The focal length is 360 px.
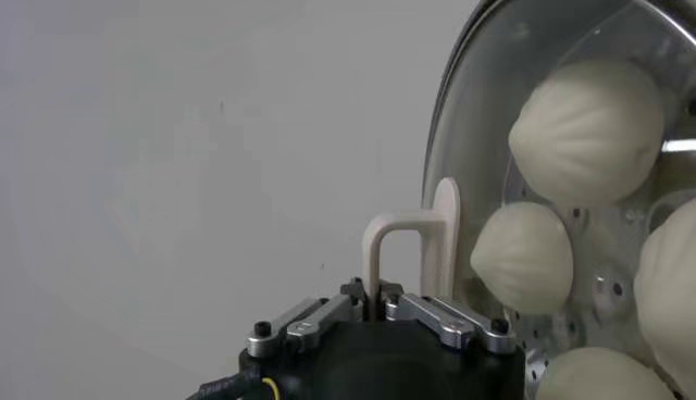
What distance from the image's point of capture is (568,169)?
176 millimetres

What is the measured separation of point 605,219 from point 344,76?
38.1 cm

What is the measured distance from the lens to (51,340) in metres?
0.51

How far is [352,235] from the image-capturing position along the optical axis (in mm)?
513

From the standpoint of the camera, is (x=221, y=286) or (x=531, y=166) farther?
(x=221, y=286)

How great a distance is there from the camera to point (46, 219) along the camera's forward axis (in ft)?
1.63

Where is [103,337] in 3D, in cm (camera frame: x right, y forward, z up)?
(-35.9, 51.2, -19.4)

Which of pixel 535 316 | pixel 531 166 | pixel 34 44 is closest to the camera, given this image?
pixel 531 166

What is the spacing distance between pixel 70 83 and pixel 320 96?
340 millimetres

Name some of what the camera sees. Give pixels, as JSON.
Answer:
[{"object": "clear glass cover", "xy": [479, 75]}]

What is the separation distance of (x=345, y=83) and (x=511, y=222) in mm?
332

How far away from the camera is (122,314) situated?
0.51 m

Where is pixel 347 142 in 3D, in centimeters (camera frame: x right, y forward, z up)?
(-0.6, 50.3, 8.5)

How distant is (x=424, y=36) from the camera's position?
49.5 cm

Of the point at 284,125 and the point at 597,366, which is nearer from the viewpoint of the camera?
the point at 597,366

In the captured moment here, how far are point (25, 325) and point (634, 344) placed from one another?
27.59 inches

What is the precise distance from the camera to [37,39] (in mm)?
475

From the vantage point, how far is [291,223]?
0.51 m
